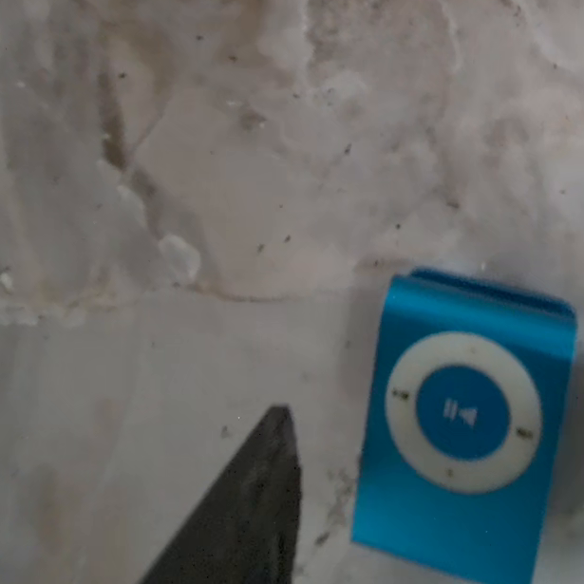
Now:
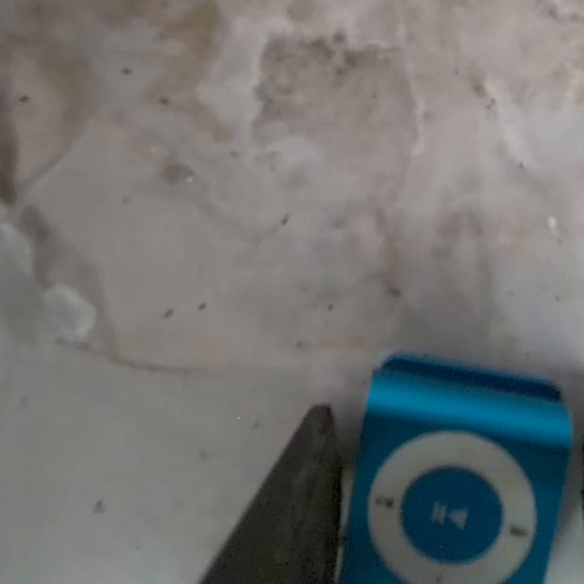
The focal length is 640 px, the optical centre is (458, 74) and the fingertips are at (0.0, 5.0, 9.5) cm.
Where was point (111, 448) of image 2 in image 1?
[228, 377]
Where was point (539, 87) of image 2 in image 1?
out of view
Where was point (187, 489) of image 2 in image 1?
[295, 409]
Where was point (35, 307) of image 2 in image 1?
[152, 256]
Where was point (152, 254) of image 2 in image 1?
[239, 196]
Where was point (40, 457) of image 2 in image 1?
[171, 390]
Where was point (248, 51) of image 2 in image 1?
[295, 1]
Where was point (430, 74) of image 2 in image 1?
out of view
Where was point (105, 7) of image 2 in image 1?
out of view
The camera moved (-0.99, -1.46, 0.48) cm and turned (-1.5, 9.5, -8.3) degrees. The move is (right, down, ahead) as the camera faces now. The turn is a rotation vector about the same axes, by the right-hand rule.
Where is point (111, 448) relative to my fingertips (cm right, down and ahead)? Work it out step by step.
Same point in image 1: (228, 377)
Lens distortion: small
Without the rotation = (228, 377) rotated by (1.5, -9.5, 8.3) degrees = (58, 334)
Shift in y = 334 - 448 = -114 px
Pixels from centre = 334 - 74 = 260 px
Depth = (focal length × move down - pixels from centre × move ahead) / shift = (640 × (-1.46) - 260 × 0.48) / (-114) = (-934.4 - 124.8) / (-114) = -1059.2 / (-114) = 9.3 cm
Right of the camera ≈ -5.0 cm
Down from the camera ≈ 5.1 cm
Offset = (right, down, depth) - fingertips = (-5.0, 5.1, 9.3) - (0.0, 5.0, 9.5) = (-5.0, 0.1, -0.2) cm
Between the fingers? no
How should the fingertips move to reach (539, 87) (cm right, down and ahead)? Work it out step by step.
Same point in image 1: out of view, so can't triangulate
Depth by eye ≈ 8.9 cm
Right of the camera = (x - centre x) × depth / focal length = (539 - 458) × 8.9 / 640 = 1.1 cm
Down from the camera = (y - centre y) × depth / focal length = (87 - 74) × 8.9 / 640 = 0.2 cm
Offset = (right, down, depth) - fingertips = (1.1, 0.2, 8.9) - (0.0, 5.0, 9.5) = (1.1, -4.8, -0.6) cm
Between the fingers? no
